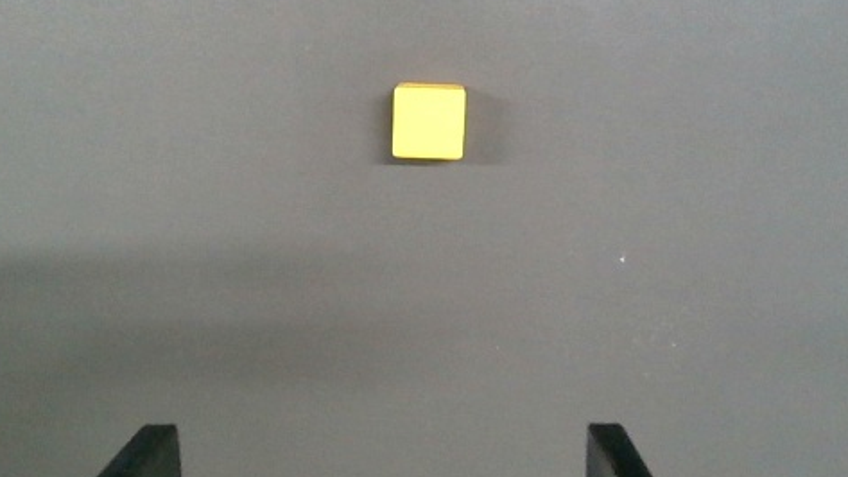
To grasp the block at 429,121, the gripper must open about 56mm.
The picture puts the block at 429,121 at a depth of 496mm.
